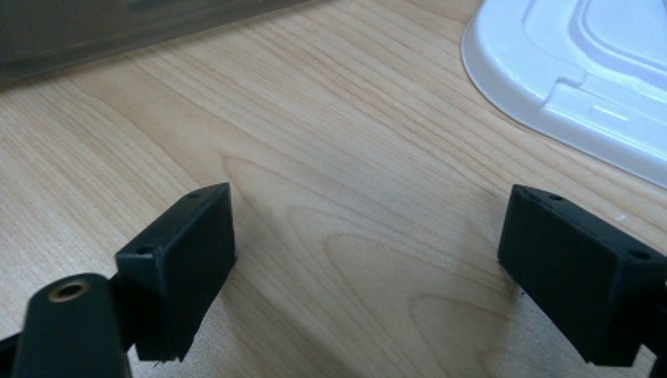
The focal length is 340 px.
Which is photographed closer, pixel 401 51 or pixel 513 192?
pixel 513 192

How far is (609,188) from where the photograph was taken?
0.111 m

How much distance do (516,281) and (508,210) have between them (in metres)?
0.021

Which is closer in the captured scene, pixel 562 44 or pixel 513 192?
pixel 513 192

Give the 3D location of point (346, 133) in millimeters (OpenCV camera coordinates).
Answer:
(5, -20, 122)

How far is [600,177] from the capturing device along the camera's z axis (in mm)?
113

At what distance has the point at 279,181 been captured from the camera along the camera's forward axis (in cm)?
11.3

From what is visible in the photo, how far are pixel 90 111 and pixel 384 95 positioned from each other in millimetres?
112

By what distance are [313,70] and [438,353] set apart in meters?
0.108

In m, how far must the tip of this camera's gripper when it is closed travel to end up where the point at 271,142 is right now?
0.039

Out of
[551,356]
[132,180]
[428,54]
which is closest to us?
[551,356]

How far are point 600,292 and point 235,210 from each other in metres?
0.093

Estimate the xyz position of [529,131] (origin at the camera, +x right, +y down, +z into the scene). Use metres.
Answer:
(0.070, -0.020, 0.122)

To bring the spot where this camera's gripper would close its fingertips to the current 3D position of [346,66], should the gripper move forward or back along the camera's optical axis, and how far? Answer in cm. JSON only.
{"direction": "forward", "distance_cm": 2.5}

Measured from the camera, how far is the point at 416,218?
4.20 inches

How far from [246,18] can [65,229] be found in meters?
0.110

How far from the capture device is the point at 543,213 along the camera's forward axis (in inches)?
2.93

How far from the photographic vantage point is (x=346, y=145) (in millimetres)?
120

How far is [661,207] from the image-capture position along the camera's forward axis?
4.24 inches

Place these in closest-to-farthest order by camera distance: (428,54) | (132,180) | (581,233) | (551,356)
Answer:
1. (581,233)
2. (551,356)
3. (132,180)
4. (428,54)

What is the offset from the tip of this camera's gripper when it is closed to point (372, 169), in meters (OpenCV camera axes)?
(0.004, -0.013, 0.003)

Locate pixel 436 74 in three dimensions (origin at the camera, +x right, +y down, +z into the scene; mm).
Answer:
(41, -45, 135)

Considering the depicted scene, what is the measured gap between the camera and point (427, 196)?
0.361 ft

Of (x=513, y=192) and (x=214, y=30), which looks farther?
(x=214, y=30)

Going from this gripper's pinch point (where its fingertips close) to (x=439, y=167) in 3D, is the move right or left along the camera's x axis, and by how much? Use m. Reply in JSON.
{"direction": "right", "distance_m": 0.027}

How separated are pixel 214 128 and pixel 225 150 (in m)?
0.011

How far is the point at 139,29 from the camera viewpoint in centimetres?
14.8
